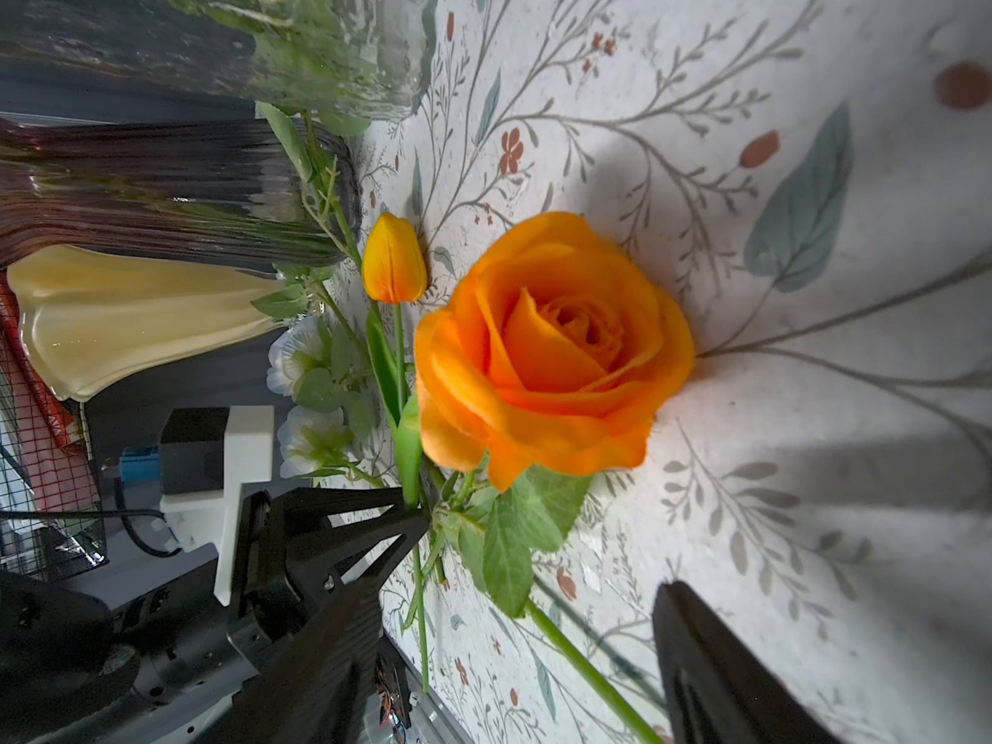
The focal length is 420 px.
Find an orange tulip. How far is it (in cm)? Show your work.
Location: (394, 268)
Endpoints: (363, 258), (423, 258)
Size in the image = 423 - 363 = 60 px
Physical size: about 3.3 cm
Distance = focal length * physical size / size in the image = 420 * 3.3 / 60 = 23.1 cm
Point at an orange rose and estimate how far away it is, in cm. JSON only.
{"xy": [553, 348], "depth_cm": 9.7}
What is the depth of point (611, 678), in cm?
16.4
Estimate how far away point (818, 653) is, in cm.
9.9
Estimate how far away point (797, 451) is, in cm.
9.5
